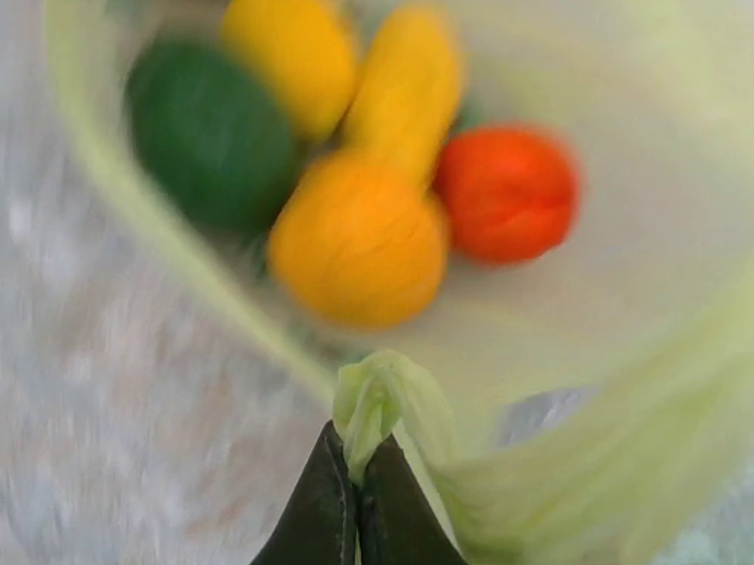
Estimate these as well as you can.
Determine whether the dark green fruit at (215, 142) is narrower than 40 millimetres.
no
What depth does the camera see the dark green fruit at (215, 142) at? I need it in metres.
0.224 metres
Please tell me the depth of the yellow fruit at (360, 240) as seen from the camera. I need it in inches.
8.9 inches
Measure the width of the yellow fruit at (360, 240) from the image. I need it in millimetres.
73 millimetres
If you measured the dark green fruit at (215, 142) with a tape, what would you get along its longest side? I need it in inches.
3.3 inches
